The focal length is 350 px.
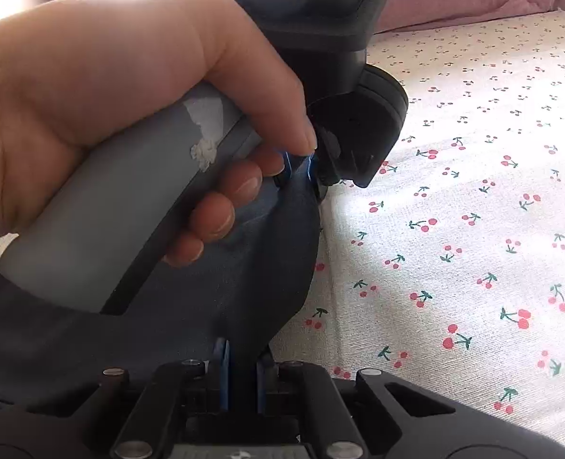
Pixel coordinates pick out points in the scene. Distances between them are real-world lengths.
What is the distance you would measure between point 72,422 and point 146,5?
0.092 metres

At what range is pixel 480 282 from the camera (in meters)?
0.167

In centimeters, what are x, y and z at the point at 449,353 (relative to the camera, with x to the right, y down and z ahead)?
(8.0, 5.5, 14.7)

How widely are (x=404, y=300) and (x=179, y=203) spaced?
131 millimetres

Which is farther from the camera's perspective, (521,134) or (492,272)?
(521,134)

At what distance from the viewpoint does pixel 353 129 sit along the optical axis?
159mm

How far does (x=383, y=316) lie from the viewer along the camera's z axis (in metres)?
0.175

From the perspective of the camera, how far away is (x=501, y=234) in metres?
0.182

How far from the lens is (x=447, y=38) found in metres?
0.455

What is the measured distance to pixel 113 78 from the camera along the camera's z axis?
6.8 cm

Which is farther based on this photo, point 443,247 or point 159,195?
point 443,247

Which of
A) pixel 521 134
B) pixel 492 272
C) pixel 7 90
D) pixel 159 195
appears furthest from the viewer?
pixel 521 134

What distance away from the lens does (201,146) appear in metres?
0.097

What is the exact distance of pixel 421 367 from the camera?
14.7 centimetres

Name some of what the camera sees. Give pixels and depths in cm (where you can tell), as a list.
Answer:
- sheet (489, 224): 19.1 cm
- pants (264, 272)

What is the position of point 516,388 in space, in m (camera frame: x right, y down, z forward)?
(0.106, 0.066, 0.120)

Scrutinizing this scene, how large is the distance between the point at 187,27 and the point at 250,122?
1.71 inches

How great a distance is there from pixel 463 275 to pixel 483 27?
0.525 metres
